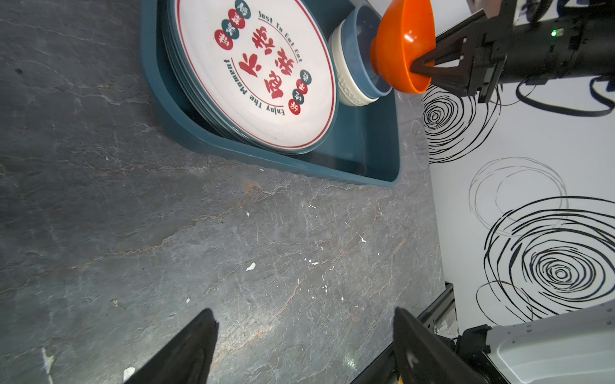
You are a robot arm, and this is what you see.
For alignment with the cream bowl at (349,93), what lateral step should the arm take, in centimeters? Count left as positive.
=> -7
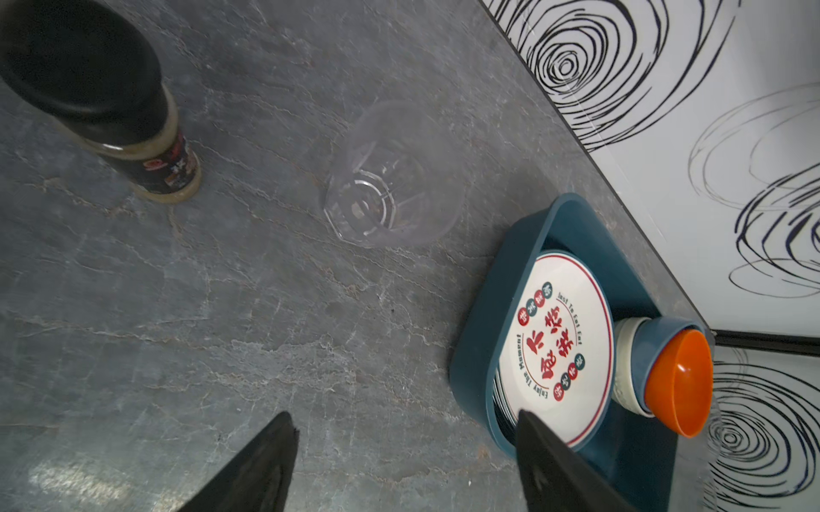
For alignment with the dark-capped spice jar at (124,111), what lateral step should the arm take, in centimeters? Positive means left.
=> 10
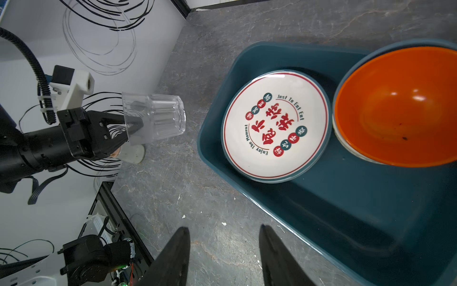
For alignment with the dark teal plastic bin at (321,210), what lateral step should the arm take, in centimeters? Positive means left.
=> -16
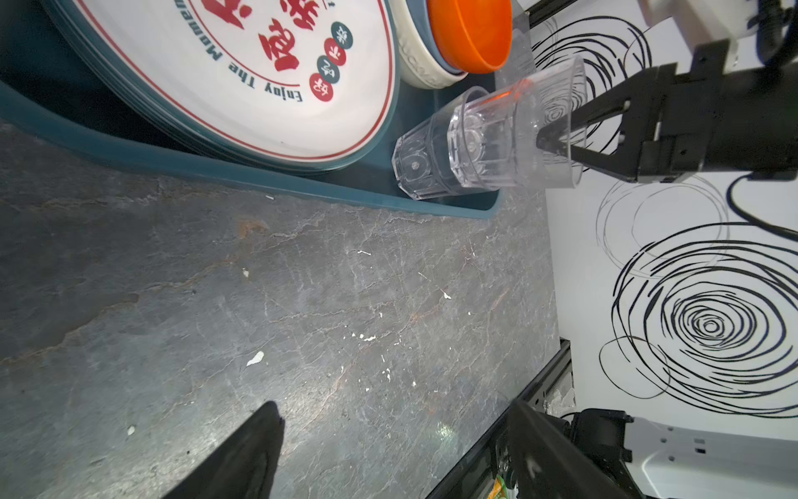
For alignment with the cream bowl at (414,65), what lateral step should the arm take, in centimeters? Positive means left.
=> -2
